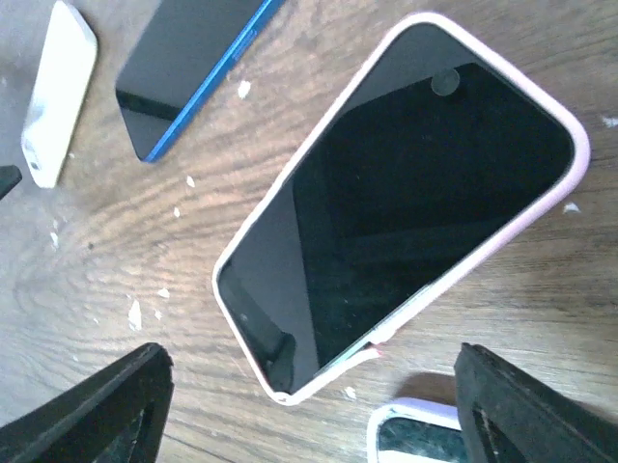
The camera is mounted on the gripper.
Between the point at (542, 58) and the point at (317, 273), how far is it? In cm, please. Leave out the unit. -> 10
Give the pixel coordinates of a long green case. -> Not visible.
